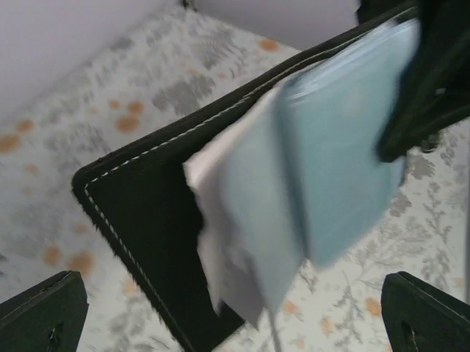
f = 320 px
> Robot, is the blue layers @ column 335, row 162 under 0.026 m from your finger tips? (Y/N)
N
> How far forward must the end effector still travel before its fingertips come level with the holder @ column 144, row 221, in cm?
about 1.5 cm
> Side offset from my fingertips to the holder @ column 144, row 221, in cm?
2.9 cm to the left
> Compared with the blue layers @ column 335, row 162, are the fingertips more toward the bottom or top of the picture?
bottom
